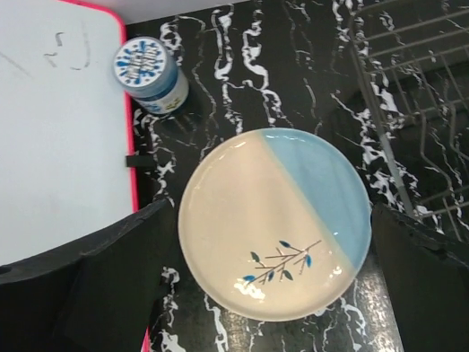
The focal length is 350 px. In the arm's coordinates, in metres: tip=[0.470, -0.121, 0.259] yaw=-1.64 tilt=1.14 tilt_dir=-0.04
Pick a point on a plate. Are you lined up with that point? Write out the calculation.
Plate: pixel (273, 224)
Spot straight below the gripper: (287, 245)
Error right in the image ≈ -0.015 m
Error up in the image ≈ 0.023 m
Image right, in the arm's axes = (cos(yaw), sin(yaw)) = (cos(-1.64), sin(-1.64)) = (-0.069, -0.998)
Image up, in the arm's axes = (-sin(yaw), cos(yaw)) = (0.998, -0.069)
Move = error right × image right + error up × image up = -0.015 × (-0.069, -0.998) + 0.023 × (0.998, -0.069) = (0.024, 0.013) m
New position = tip + move = (0.470, -0.121) + (0.024, 0.013) = (0.494, -0.108) m
Distance to move = √(0.024² + 0.013²) = 0.027 m
Lined up (within 0.02 m)? 0.027 ≥ 0.02, so no
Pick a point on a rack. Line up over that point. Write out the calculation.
Rack: pixel (457, 59)
Spot straight below the gripper: (287, 245)
Error right in the image ≈ 0.208 m
Error up in the image ≈ 0.222 m
Image right, in the arm's axes = (cos(yaw), sin(yaw)) = (cos(-1.64), sin(-1.64)) = (-0.069, -0.998)
Image up, in the arm's axes = (-sin(yaw), cos(yaw)) = (0.998, -0.069)
Move = error right × image right + error up × image up = 0.208 × (-0.069, -0.998) + 0.222 × (0.998, -0.069) = (0.207, -0.223) m
New position = tip + move = (0.470, -0.121) + (0.207, -0.223) = (0.677, -0.344) m
Distance to move = √(0.207² + (-0.223)²) = 0.304 m
Lined up before the move (within 0.02 m)? 0.304 ≥ 0.02, so no
